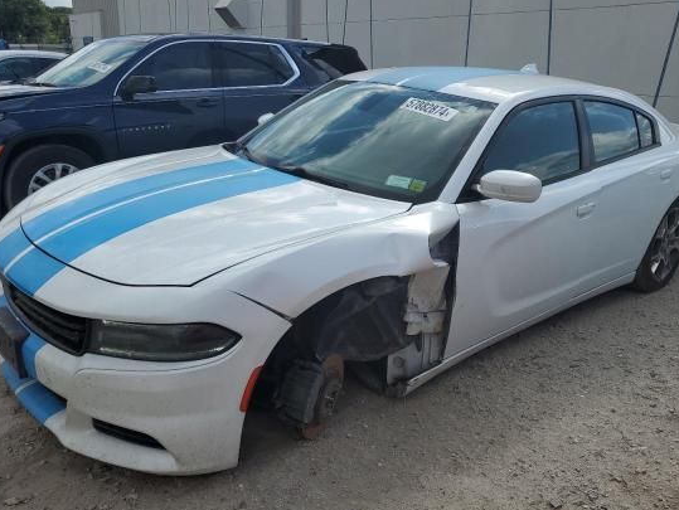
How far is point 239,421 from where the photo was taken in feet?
7.92

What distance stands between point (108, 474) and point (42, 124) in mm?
3787

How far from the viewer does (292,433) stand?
2.82 m

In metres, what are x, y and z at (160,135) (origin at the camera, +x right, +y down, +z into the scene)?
(-1.63, -1.09, 6.10)

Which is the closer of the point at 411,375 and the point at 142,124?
the point at 411,375

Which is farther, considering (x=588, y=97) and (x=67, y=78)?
(x=67, y=78)

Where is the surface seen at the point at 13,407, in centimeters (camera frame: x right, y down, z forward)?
(-145, 68, 298)

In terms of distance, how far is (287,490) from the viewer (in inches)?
99.8

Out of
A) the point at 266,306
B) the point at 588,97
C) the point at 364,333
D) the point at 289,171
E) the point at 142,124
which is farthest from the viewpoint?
the point at 142,124

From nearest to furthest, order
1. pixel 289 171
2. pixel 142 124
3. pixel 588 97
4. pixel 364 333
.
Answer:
pixel 364 333 → pixel 289 171 → pixel 588 97 → pixel 142 124

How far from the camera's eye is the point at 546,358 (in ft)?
12.3

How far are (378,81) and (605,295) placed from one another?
2262 millimetres

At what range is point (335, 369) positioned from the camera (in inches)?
110

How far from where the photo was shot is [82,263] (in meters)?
2.46

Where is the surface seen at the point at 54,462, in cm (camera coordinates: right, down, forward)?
(-111, 81, 262)

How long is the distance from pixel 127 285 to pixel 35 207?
115cm

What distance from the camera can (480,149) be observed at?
3.21 metres

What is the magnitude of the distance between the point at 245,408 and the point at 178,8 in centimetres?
2322

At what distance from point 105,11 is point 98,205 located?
30.1 metres

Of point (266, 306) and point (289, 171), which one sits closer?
point (266, 306)

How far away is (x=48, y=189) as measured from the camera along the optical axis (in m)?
3.42

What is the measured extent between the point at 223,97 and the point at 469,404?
4.32m

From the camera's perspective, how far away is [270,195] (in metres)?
3.02
